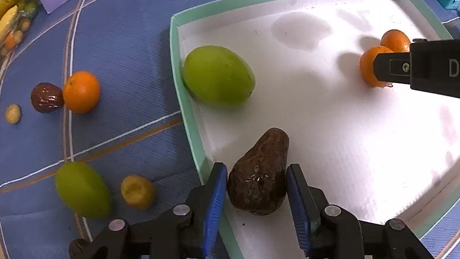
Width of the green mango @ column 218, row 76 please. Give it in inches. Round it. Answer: Around 2 inches across.
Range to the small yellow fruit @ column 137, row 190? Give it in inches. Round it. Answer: Approximately 5 inches.
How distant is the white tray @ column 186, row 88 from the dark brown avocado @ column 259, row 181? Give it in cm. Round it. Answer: Approximately 8 centimeters.
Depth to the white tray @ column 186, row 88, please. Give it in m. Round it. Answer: I'd say 0.14 meters.
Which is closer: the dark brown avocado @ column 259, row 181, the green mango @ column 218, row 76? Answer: The dark brown avocado is the nearer one.
